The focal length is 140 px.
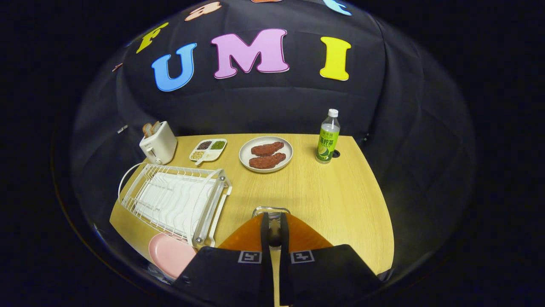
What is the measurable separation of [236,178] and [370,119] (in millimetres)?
828

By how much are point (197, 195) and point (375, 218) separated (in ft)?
1.761

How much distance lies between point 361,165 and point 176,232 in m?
0.664

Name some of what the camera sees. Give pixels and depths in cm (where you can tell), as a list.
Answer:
- light wooden table [331, 200]: 35.6 cm
- pale pink plate [170, 255]
- green plastic bottle [328, 137]: 39.8 cm
- metal spoon [271, 212]
- white toaster [158, 143]: 43.5 cm
- white wire dish rack [174, 202]

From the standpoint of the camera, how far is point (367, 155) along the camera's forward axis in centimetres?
82.5

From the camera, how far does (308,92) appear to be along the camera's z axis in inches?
22.82

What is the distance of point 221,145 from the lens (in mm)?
568

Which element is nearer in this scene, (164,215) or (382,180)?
(164,215)

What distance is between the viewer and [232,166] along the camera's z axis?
1.576ft

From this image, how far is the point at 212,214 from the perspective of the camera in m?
0.311

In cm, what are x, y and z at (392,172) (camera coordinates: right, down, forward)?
(70.1, 9.2, 61.9)

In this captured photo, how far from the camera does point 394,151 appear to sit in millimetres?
583

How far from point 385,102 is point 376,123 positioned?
0.175m

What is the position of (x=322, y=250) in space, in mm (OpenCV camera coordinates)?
(29, 66, 66)

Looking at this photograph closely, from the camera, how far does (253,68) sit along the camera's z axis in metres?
0.489

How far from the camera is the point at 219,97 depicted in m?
0.587

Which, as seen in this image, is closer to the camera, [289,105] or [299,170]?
[299,170]

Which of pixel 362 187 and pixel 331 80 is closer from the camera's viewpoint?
pixel 362 187
